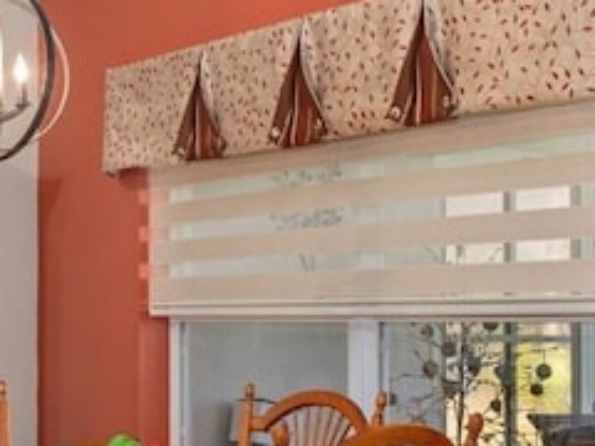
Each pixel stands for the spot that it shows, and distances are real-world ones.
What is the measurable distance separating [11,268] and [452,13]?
2296 millimetres

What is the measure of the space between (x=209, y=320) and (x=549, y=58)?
1.62m

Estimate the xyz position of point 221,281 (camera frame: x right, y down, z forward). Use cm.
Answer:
(-24, 19, 410)

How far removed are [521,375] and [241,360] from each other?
116 centimetres

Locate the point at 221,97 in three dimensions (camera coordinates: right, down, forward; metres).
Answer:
(-0.24, -0.39, 4.03)

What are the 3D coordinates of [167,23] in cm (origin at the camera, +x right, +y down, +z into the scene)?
(-45, -69, 442)

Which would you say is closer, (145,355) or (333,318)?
(333,318)

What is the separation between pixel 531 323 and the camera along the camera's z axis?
10.9 ft

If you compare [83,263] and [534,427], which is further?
[83,263]

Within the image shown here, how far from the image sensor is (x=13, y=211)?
16.2 ft

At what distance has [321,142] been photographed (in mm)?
3735

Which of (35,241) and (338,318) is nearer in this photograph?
(338,318)

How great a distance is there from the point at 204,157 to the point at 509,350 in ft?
3.97

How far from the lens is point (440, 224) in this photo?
3.43 metres

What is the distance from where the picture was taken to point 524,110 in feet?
10.5

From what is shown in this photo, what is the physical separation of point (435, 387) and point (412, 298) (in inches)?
11.1

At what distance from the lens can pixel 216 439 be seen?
14.1ft

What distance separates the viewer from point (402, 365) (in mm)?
3659

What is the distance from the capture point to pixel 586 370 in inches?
126

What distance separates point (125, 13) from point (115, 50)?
14 centimetres

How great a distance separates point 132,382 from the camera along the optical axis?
444 centimetres
